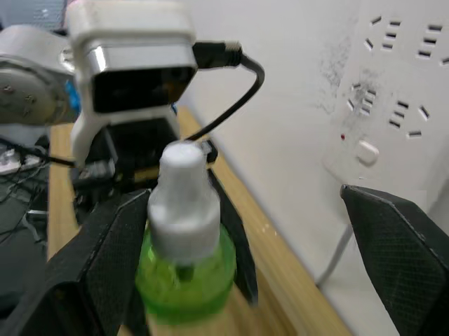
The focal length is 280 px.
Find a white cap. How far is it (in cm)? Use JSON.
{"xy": [183, 202], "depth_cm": 9.0}
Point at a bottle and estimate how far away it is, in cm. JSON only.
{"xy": [184, 276], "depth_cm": 10.2}
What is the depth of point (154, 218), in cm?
9.1
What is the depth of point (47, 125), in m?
0.220
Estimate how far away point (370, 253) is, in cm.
8.3
